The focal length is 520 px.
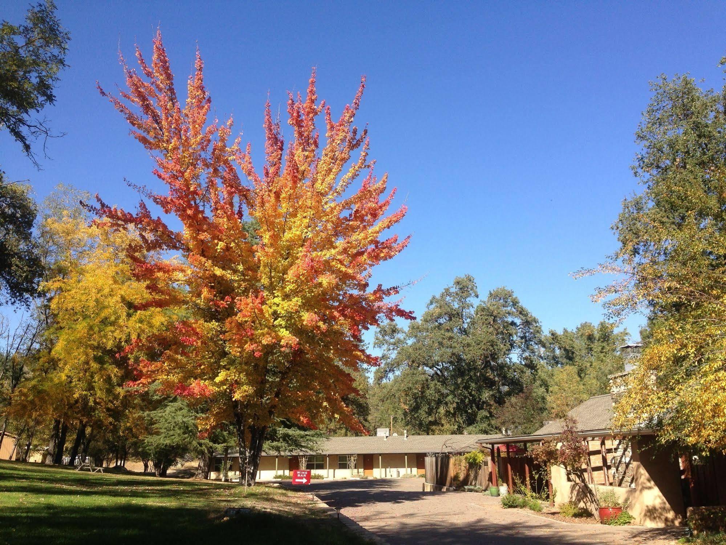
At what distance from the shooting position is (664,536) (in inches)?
512

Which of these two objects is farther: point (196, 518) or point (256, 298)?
point (256, 298)

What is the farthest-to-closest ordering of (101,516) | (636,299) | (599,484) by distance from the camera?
(599,484) > (636,299) > (101,516)

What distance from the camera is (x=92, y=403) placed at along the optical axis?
26.1m

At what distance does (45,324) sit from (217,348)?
26060 mm

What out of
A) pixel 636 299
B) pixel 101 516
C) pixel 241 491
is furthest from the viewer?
pixel 241 491

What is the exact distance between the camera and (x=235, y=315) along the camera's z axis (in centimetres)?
1595

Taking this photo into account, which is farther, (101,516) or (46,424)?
(46,424)

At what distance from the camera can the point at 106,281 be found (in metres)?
26.7

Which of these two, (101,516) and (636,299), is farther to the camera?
(636,299)

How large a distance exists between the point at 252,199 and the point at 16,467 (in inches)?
711

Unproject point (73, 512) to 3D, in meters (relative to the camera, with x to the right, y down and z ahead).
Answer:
(-5.14, 4.26, 9.25)

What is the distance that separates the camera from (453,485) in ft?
108

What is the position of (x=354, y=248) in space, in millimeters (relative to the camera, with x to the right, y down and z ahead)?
(-216, -630, 13516)

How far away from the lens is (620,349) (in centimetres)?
2462

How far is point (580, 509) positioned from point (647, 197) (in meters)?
13.6

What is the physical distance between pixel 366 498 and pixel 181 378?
48.6 feet

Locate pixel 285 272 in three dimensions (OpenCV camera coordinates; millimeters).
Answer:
(-2021, -9, 13570)

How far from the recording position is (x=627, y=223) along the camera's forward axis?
76.0 ft

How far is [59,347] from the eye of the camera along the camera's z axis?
83.5 ft

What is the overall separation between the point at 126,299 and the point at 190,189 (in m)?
15.2

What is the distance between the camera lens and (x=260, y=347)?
13.2 m

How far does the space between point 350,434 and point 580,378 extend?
33.6 meters
